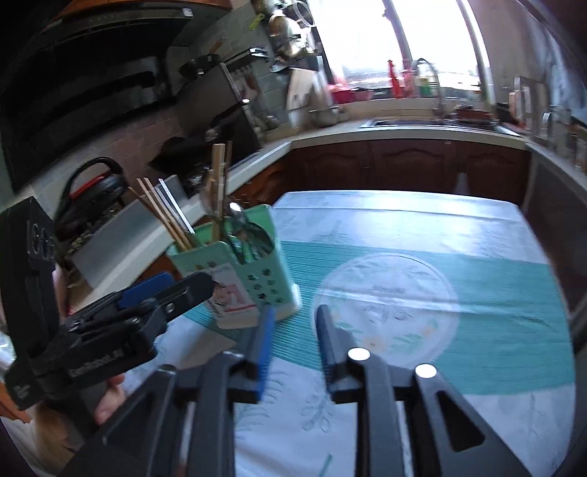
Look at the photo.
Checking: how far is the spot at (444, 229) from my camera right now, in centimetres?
36.6 centimetres
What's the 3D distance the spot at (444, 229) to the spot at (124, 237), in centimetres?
68.7 centimetres
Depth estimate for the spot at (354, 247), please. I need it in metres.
0.393 metres
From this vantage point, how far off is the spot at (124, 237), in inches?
16.2 inches
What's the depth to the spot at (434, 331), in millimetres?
228 millimetres
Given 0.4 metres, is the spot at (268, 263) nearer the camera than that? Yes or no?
yes
